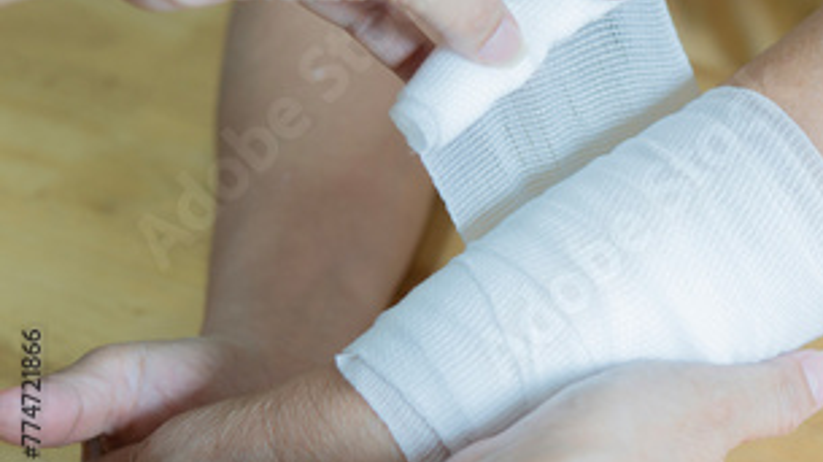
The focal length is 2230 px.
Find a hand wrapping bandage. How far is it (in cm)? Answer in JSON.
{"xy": [597, 217], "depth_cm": 71.1}
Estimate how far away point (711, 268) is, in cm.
70.8
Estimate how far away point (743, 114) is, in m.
0.741
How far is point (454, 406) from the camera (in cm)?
69.5
